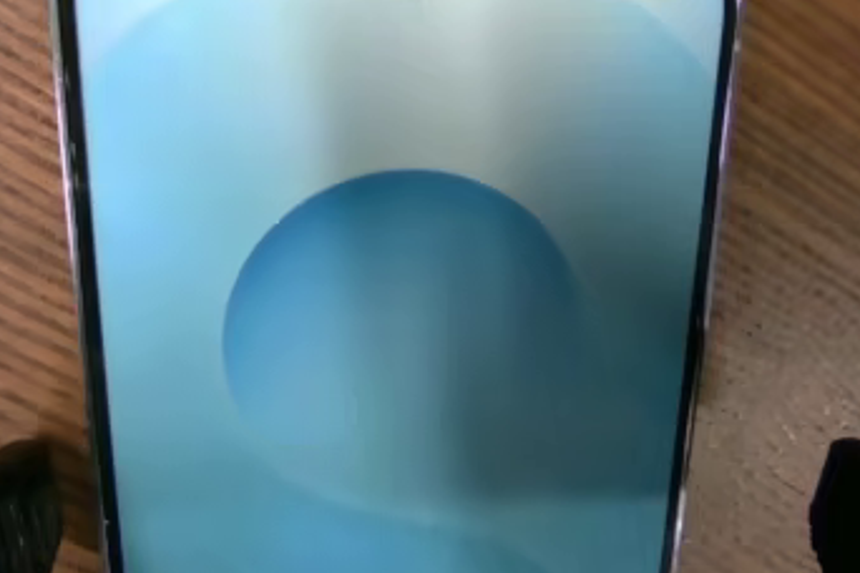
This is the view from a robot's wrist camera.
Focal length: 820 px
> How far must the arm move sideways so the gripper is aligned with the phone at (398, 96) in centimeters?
0.4 to the left
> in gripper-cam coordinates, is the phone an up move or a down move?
up
